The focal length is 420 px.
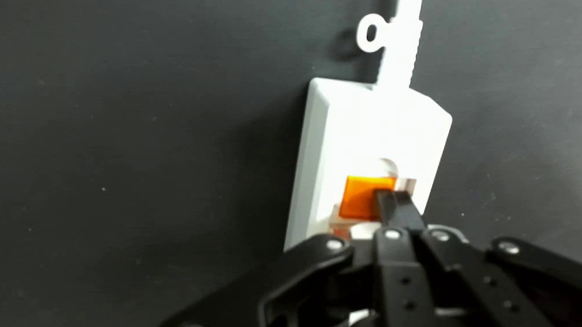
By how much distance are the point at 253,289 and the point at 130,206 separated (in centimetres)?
11.7

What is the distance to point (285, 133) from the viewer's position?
0.192 m

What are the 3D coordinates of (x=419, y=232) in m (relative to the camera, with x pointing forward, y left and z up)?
(0.131, -0.041, -0.022)

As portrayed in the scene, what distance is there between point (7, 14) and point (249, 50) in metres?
0.086

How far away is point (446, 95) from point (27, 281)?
21.6cm

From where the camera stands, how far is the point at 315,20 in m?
0.173

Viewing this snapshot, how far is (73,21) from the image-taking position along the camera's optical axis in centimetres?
16.3

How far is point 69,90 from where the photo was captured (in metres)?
0.173

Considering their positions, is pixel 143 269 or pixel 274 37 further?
pixel 143 269

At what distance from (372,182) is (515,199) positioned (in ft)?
0.368

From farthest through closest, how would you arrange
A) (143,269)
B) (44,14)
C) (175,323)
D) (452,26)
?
1. (143,269)
2. (452,26)
3. (44,14)
4. (175,323)

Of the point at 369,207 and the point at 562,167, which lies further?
the point at 562,167

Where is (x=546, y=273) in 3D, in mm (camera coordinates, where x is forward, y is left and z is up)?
(105, -66, -28)

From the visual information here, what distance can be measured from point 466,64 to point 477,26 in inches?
0.66

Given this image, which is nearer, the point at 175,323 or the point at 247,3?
the point at 175,323

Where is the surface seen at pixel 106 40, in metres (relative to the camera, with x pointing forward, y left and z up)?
(0.167, 0.070, 0.047)

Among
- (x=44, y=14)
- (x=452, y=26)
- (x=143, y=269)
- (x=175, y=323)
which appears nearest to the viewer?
(x=175, y=323)

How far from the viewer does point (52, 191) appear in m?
0.190

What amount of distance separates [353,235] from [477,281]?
73 millimetres

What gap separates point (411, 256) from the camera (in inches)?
4.48

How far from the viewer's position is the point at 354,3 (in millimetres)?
172

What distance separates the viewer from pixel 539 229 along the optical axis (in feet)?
0.786

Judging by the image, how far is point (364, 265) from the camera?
12.0 centimetres
